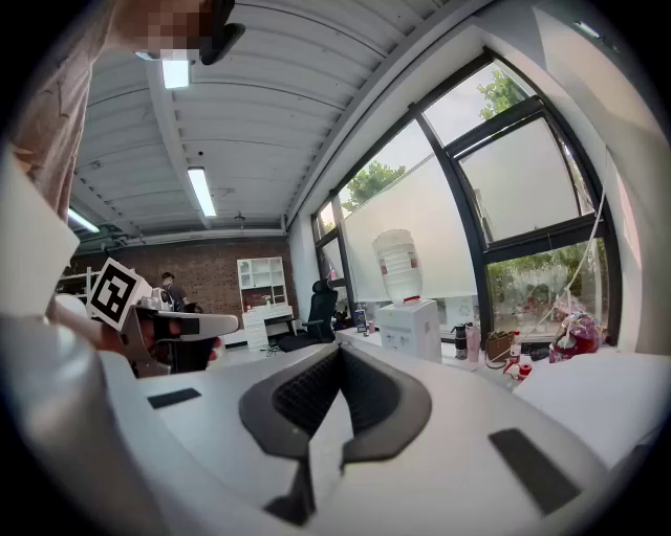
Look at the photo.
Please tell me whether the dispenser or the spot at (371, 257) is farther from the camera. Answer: The spot at (371, 257) is the farther one.
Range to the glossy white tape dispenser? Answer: I can't answer that: there isn't a glossy white tape dispenser in the photo.
